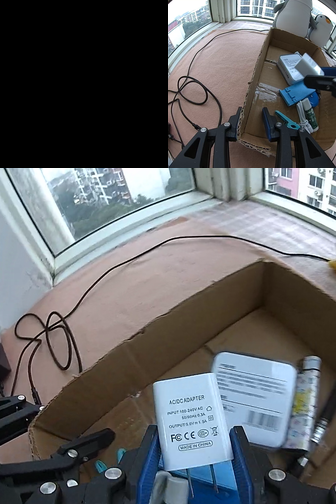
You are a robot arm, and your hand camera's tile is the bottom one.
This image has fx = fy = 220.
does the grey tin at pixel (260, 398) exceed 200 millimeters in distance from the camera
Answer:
No.
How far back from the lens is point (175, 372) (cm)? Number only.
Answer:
20.8
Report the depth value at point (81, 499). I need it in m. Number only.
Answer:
0.060
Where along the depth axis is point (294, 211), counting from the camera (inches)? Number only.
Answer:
13.9
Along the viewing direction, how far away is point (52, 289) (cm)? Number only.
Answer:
37.7
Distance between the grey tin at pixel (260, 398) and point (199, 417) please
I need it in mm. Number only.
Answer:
69
